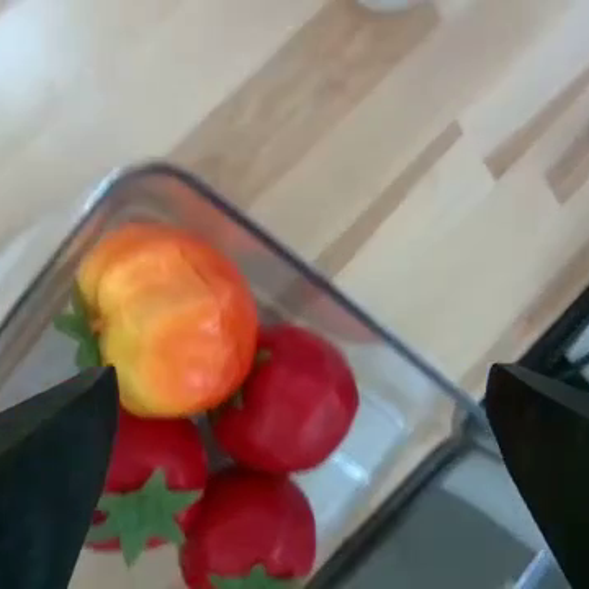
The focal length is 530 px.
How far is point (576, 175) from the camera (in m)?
0.32
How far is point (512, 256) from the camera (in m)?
0.32
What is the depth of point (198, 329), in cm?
18.4
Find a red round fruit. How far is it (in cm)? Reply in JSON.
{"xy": [280, 427], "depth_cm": 21.8}
